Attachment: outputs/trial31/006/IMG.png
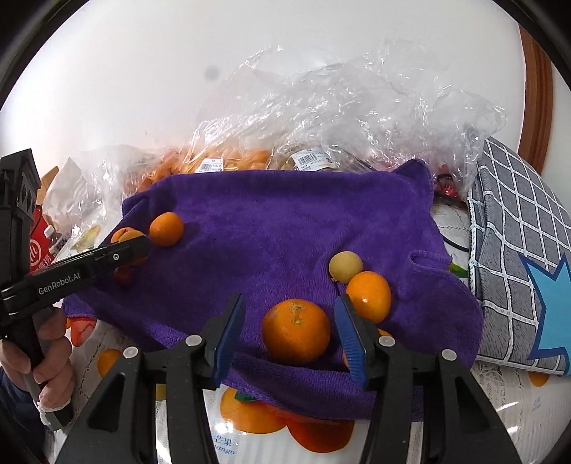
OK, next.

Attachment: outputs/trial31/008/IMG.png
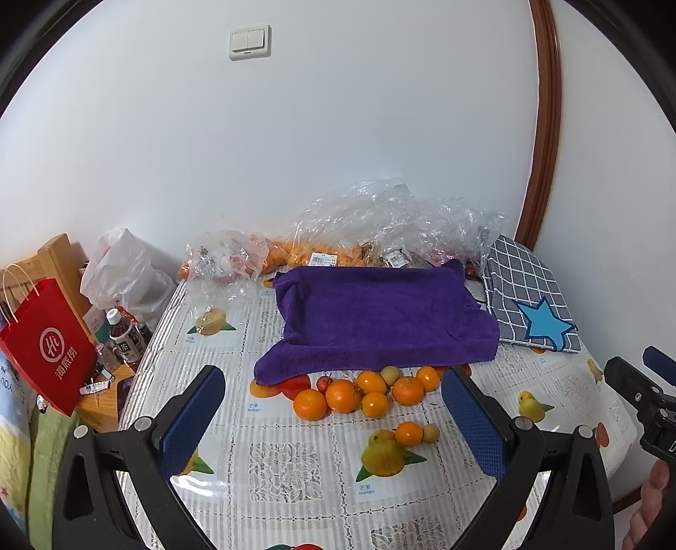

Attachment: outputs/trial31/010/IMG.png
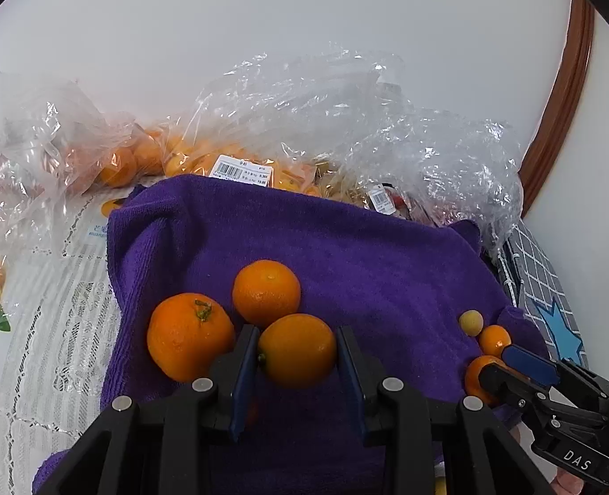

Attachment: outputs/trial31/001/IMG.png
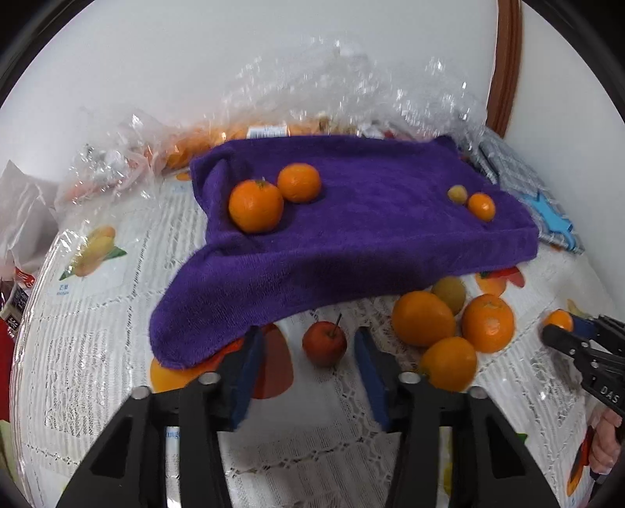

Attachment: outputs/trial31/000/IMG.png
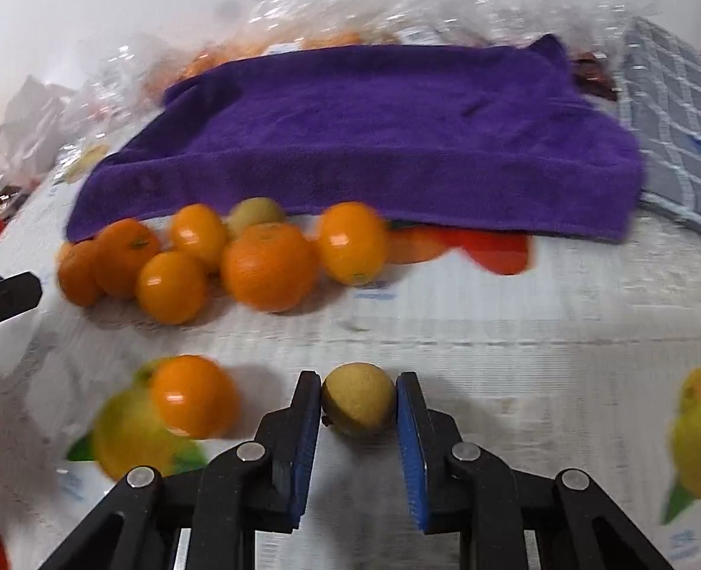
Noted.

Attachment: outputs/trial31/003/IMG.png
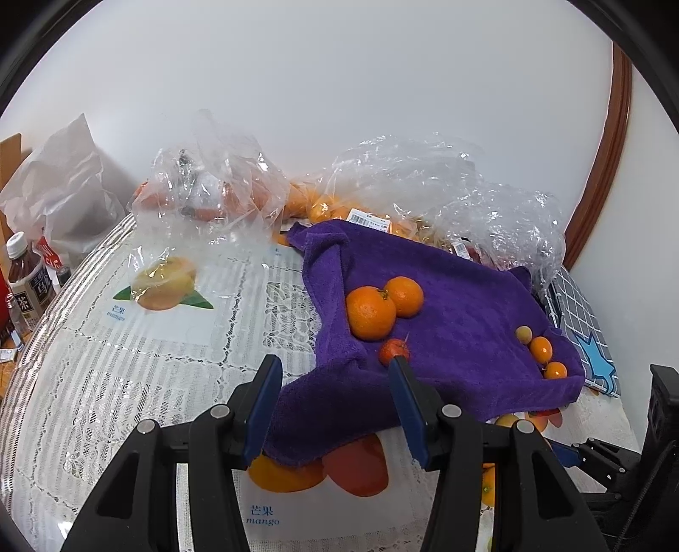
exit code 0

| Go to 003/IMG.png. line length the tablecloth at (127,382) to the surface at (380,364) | 0.180 metres. |
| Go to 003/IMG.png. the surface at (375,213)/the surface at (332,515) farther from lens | The surface at (375,213). |
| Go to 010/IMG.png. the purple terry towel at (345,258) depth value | 0.242 metres. |
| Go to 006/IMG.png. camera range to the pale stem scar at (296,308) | 0.124 metres. |
